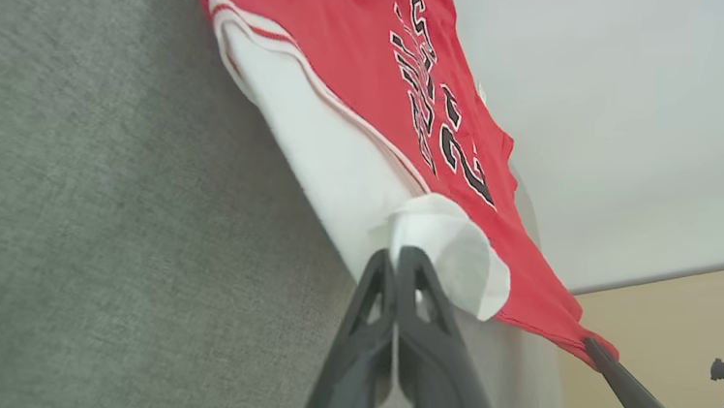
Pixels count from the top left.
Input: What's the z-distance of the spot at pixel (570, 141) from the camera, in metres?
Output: 0.862
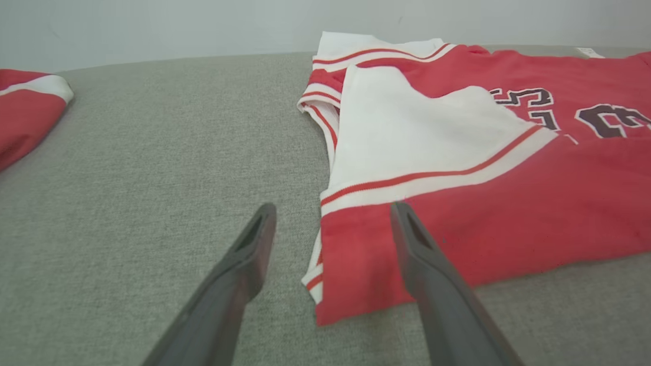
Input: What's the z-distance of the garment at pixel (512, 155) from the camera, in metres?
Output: 0.167
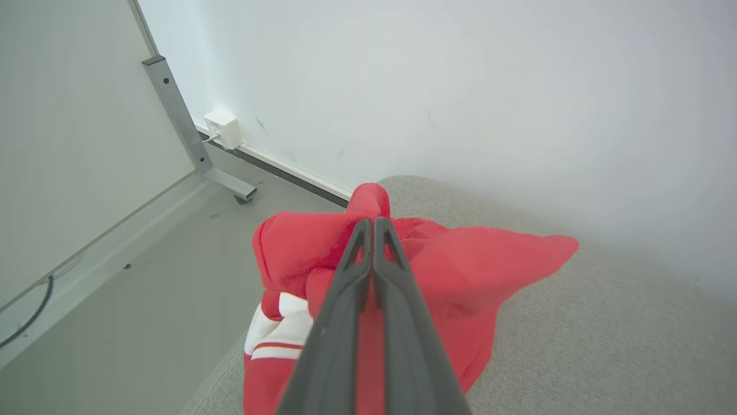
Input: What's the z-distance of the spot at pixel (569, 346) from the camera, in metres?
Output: 0.274
